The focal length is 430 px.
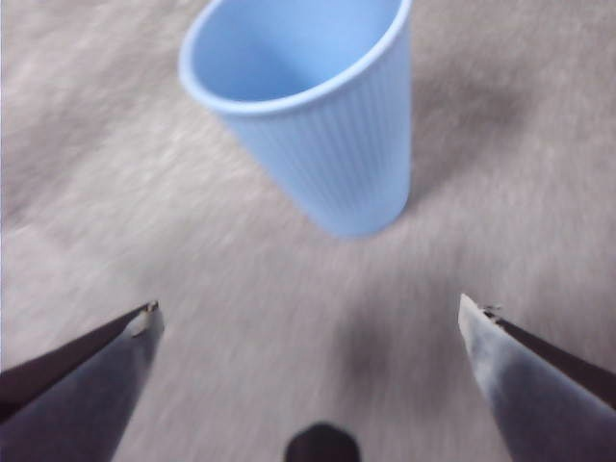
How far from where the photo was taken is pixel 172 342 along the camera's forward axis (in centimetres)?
22.7

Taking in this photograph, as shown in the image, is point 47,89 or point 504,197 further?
point 47,89

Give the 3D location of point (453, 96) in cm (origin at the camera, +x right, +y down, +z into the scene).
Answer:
(8.0, -7.7, 25.1)

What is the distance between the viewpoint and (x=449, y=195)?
22.1 cm

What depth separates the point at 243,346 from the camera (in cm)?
21.4

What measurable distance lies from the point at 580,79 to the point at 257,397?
0.757 ft

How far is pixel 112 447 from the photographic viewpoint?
104 mm

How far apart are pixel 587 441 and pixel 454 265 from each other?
122mm

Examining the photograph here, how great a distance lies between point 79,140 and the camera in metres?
0.340

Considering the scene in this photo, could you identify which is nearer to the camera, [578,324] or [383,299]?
[578,324]

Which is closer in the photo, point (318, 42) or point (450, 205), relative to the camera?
point (318, 42)

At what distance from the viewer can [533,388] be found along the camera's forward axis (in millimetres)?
99

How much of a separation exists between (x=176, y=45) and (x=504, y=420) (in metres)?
0.362

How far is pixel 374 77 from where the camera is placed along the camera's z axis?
5.29 inches

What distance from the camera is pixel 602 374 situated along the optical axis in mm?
91

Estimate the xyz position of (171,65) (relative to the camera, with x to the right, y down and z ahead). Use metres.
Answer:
(-0.116, -0.132, 0.352)

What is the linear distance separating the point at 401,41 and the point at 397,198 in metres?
0.082

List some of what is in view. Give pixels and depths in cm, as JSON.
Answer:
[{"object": "cup", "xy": [308, 107], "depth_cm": 13.1}]
